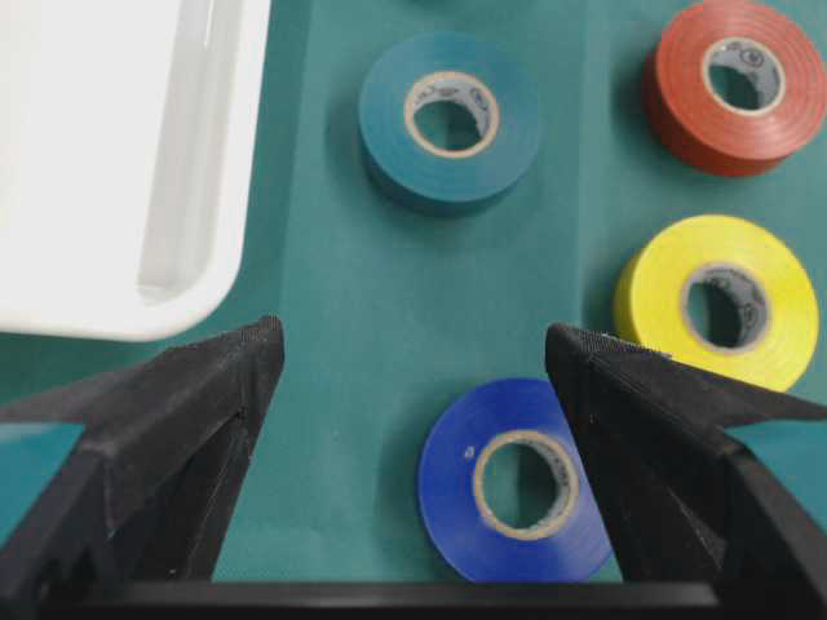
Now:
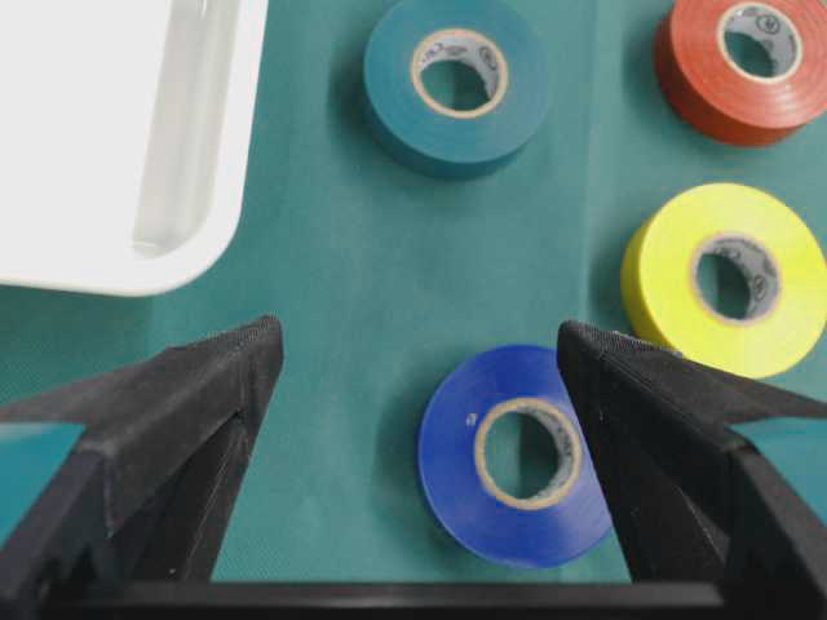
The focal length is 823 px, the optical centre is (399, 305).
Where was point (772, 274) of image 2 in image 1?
[761, 302]
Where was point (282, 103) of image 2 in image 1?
[280, 147]
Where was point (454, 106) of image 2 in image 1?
[446, 146]
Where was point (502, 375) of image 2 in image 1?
[498, 407]
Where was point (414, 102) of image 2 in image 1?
[407, 144]
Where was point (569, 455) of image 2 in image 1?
[566, 485]
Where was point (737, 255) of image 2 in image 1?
[726, 284]
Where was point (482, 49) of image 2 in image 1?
[473, 90]
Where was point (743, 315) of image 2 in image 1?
[734, 344]
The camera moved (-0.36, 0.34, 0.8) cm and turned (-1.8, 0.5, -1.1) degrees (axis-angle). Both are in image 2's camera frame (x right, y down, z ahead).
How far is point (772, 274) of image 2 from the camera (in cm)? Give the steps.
Same point in image 1: (761, 302)
Lens distortion: small
Without the rotation = (761, 302) rotated by (1.8, -0.5, 1.1) degrees = (753, 283)
Disparity in x = 753 - 772 = -19 px
Pixels from centre = 753 - 399 = 354 px
Depth = (focal length * move right - pixels from centre * move ahead) / disparity = (823 * (-0.36) - 354 * 0.8) / (-19) = (-296.28 - 283.2) / (-19) = -579.48 / (-19) = 30.5 cm
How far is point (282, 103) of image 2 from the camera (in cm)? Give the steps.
Same point in image 1: (280, 147)
Lens distortion: small
Without the rotation = (280, 147) rotated by (1.8, -0.5, 1.1) degrees = (275, 117)
Disparity in y = 117 - 103 = 14 px
Pixels from centre = 117 - 305 = -188 px
Depth = (focal length * move down - pixels from centre * move ahead) / disparity = (823 * 0.34 - (-188) * 0.8) / 14 = (279.82 - (-150.4)) / 14 = 430.22 / 14 = 30.7 cm
